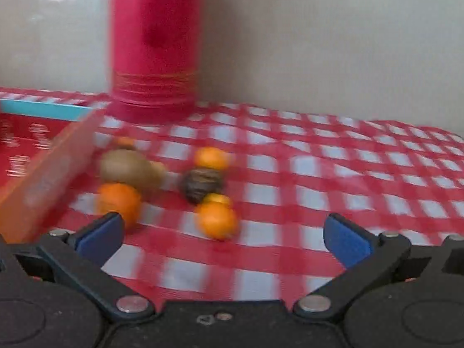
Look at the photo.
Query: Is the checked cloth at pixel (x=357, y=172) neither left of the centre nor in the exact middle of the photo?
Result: Yes.
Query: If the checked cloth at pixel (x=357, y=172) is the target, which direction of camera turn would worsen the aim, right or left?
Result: Left.
